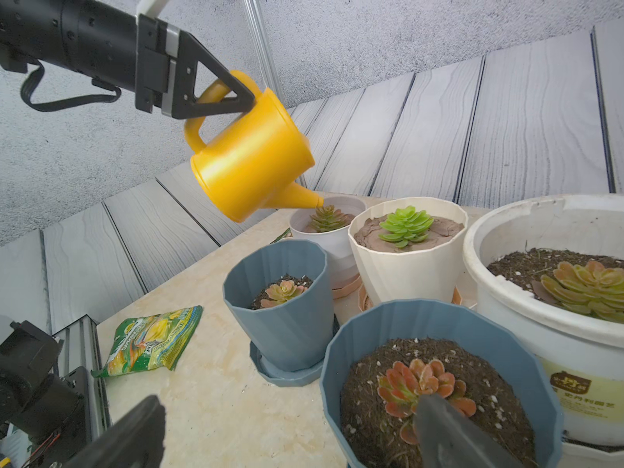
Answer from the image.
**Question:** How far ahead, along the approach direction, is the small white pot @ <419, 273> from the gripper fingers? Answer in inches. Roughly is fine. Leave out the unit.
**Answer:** 7

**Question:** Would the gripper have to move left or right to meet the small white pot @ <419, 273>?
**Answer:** right

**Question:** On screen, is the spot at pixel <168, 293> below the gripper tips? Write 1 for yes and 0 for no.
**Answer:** 0

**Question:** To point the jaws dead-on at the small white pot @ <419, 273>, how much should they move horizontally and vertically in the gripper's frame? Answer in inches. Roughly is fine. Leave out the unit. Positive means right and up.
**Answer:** [5, -2]

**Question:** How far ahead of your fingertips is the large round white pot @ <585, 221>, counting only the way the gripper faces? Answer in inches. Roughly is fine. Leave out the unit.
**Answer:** 6

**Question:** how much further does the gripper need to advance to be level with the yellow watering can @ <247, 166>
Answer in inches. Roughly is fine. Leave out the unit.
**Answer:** 9

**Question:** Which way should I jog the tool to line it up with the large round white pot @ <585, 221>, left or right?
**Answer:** right

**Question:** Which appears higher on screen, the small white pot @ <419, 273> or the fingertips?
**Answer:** the small white pot @ <419, 273>

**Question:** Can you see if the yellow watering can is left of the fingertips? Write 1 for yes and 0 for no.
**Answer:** 1

